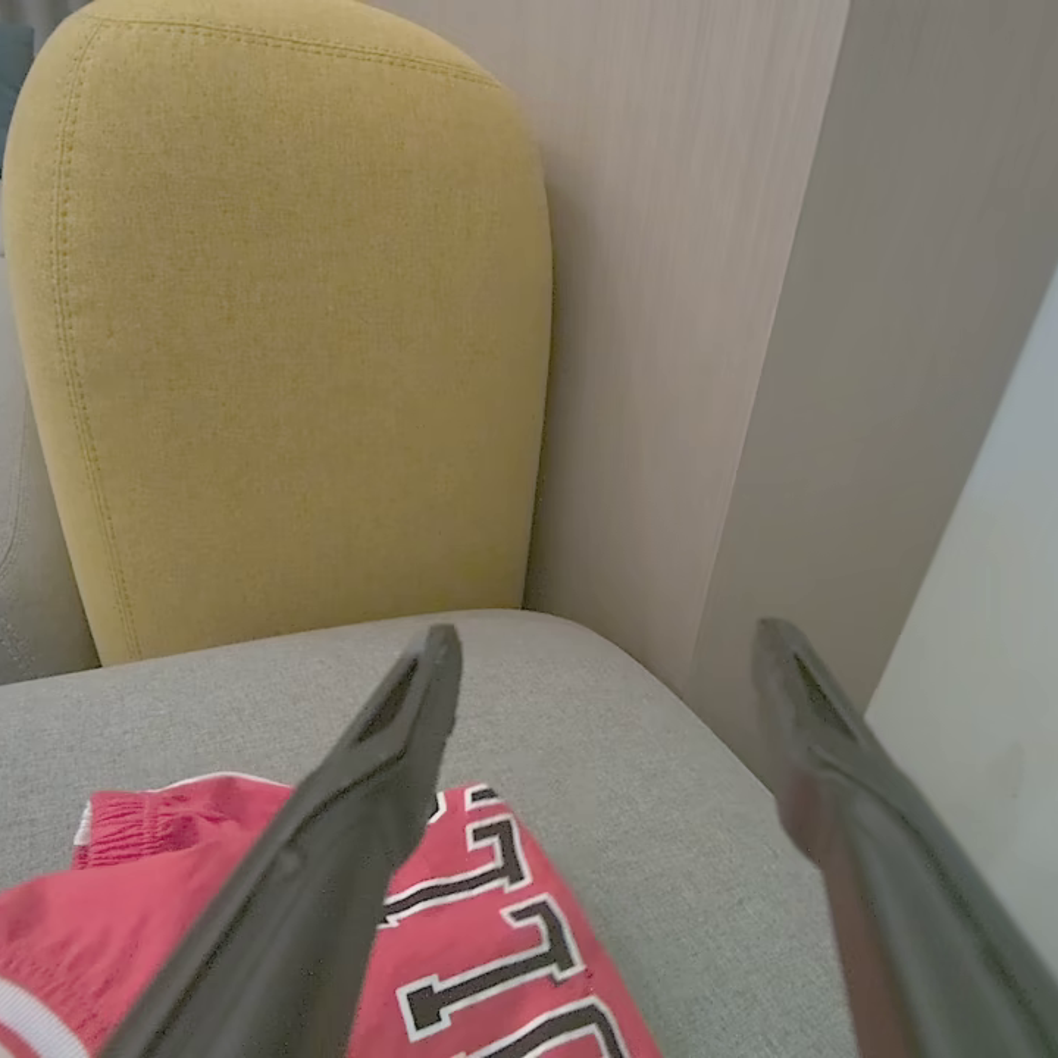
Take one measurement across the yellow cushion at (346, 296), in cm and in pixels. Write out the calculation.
Actual size ≈ 29.2 cm
Edges: (22, 343), (548, 268)
Size in the image = √((548 − 22)² + (343 − 268)²) = 531 px
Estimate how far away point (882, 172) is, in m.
0.342
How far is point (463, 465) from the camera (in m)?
0.492
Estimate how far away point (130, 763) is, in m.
0.298
